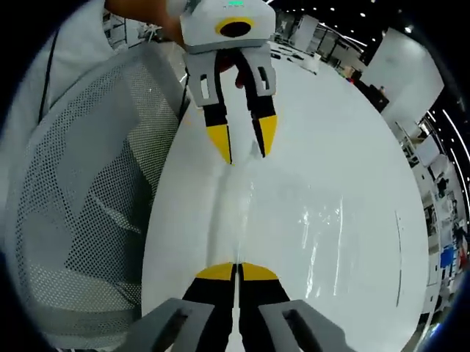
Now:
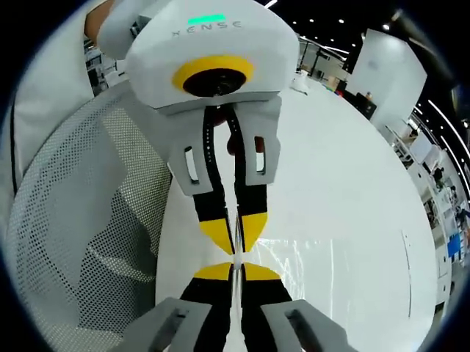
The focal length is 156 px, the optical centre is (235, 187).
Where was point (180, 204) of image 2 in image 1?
[187, 144]
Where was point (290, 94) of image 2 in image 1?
[299, 73]
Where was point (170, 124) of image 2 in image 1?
[191, 65]
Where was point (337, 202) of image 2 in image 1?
[332, 164]
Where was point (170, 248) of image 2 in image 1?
[173, 177]
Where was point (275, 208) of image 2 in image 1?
[272, 156]
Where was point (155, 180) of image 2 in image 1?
[167, 126]
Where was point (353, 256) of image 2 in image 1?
[345, 216]
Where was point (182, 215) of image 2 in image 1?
[188, 152]
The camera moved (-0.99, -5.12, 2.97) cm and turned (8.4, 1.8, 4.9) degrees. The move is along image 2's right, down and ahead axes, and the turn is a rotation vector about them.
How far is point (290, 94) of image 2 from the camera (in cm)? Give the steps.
Match in image 1: (299, 73)
Lens distortion: too large to triangulate
Estimated depth ≈ 57.3 cm
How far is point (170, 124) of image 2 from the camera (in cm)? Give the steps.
Match in image 1: (191, 65)
Lens distortion: too large to triangulate
Estimated depth ≈ 9.1 cm
